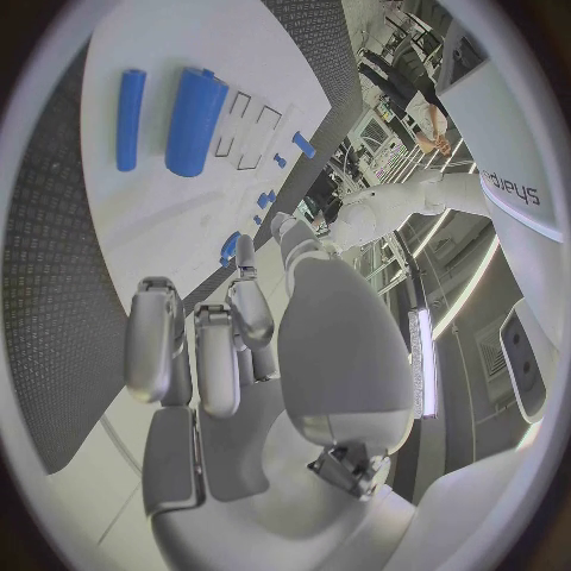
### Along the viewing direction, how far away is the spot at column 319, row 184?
160.9 cm

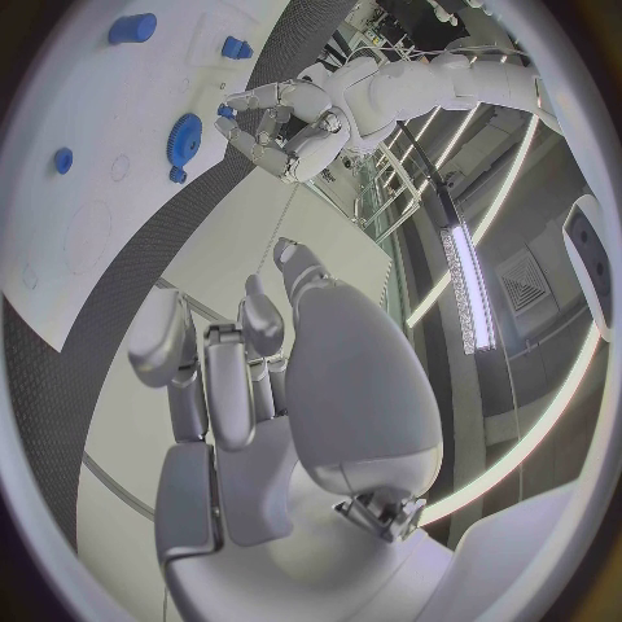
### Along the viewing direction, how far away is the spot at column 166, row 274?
65.6 cm

